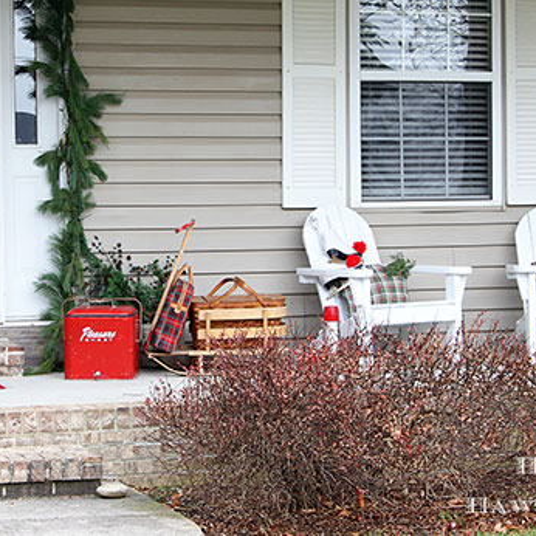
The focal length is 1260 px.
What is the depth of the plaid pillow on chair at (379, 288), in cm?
651.6
